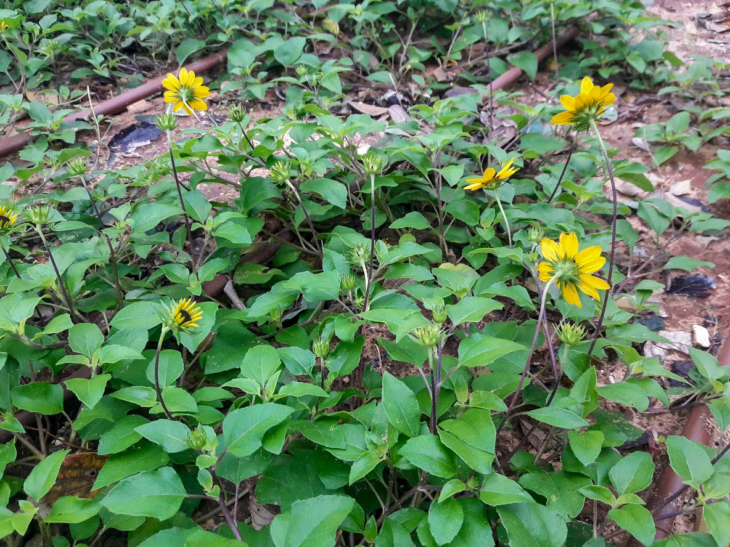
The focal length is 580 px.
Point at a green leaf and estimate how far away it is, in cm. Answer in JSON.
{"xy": [147, 494], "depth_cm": 36.1}
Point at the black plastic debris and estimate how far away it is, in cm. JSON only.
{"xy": [134, 137], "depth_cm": 81.4}
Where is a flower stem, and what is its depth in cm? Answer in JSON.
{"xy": [612, 236], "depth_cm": 47.8}
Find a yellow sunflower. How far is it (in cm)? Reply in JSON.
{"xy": [571, 268], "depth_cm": 41.2}
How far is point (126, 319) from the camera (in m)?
0.443
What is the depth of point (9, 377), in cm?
44.0
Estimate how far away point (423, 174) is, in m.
0.627
